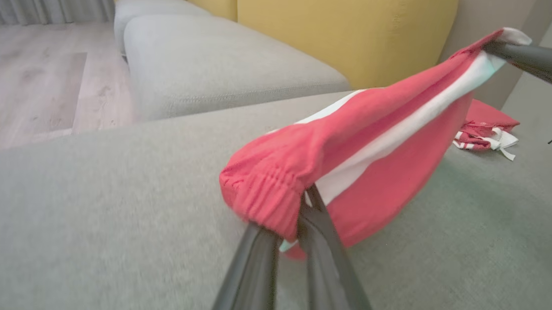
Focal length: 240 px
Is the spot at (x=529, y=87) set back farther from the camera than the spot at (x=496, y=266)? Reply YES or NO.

YES

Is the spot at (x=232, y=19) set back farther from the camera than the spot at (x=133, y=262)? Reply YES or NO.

YES

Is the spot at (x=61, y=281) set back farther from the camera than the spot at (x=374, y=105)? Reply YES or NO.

YES

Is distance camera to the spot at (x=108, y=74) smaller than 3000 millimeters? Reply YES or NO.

YES

